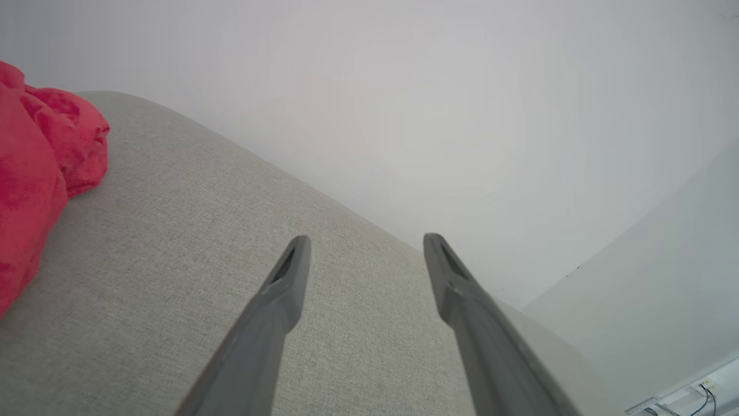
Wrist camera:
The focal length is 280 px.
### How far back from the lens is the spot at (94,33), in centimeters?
48.0

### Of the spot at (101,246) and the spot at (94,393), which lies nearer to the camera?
spot at (94,393)

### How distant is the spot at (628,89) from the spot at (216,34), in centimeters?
77.1

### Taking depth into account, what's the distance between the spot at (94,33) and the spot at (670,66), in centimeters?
106.9

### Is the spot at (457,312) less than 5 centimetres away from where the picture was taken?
no

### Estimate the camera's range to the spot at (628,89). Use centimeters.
53.1

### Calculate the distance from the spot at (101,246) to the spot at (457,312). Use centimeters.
25.8

